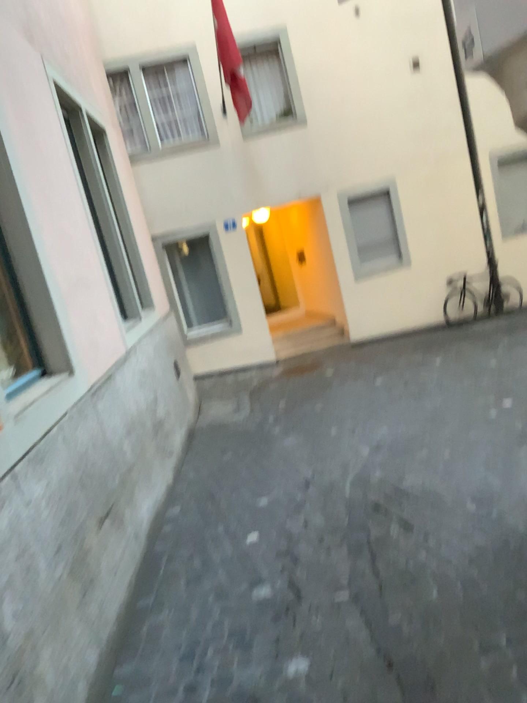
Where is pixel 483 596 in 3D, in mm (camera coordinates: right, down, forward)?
(989, 1128, 2627)

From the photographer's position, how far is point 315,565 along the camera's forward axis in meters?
3.32

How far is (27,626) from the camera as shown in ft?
6.76

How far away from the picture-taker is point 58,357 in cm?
323

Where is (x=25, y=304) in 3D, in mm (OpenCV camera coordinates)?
(-1288, -211, 3182)

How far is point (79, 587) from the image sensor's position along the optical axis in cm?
257

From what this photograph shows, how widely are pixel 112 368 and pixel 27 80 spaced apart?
190cm

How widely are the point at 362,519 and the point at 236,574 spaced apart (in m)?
0.93

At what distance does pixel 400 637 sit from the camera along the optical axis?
2.47 meters

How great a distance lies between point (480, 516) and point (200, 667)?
183 centimetres

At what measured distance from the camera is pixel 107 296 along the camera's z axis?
4.76m

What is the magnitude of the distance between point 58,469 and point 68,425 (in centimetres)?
33

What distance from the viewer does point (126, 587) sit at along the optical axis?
326 cm

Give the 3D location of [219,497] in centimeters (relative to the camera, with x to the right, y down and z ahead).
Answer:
(-35, 125, 480)

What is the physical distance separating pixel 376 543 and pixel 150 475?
1925 mm

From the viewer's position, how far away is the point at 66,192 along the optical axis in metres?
4.15

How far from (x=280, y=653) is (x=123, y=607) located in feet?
3.28

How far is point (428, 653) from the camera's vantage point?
2.33m
